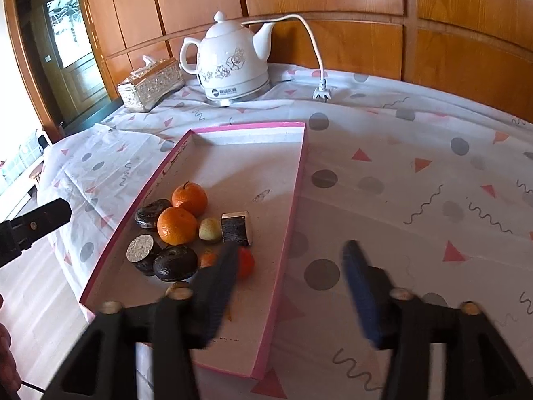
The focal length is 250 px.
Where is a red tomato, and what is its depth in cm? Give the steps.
Pixel: (245, 268)
Opposite edges: (245, 278), (246, 247)
Size in the image = sqrt((246 - 245)^2 + (278 - 247)^2) = 31 px
Physical size: about 2.6 cm
Distance from the camera = focal length * physical size / size in the image = 250 * 2.6 / 31 = 21.0 cm
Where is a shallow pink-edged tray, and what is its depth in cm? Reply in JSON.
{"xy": [247, 168], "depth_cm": 31.6}
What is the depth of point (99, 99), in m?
3.041
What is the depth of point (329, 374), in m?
0.136
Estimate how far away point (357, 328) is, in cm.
16.2
